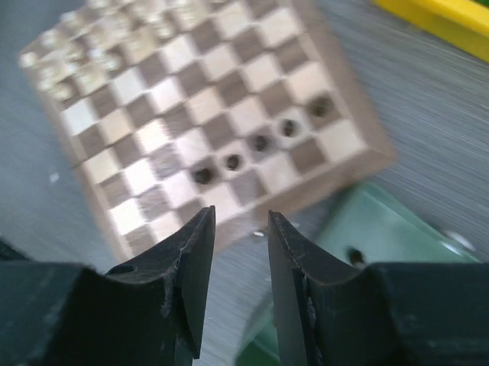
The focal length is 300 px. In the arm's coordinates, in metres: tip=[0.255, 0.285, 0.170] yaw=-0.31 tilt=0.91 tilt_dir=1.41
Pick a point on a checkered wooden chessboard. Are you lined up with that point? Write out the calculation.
Checkered wooden chessboard: pixel (243, 68)
Where the gripper would land if it went straight down: (268, 205)
Error right in the picture ≈ -0.023 m
Error up in the picture ≈ 0.128 m
Picture right, in the arm's axes = (cos(yaw), sin(yaw)) = (cos(-0.31), sin(-0.31)) = (0.952, -0.305)
Picture up, in the arm's axes = (-sin(yaw), cos(yaw)) = (0.305, 0.952)
Move = error right × picture right + error up × picture up = -0.023 × (0.952, -0.305) + 0.128 × (0.305, 0.952) = (0.017, 0.129) m
New position = tip + move = (0.255, 0.285) + (0.017, 0.129) = (0.272, 0.414) m
Distance to move = √(0.017² + 0.129²) = 0.130 m
Lined up (within 0.02 m)? 0.130 ≥ 0.02, so no
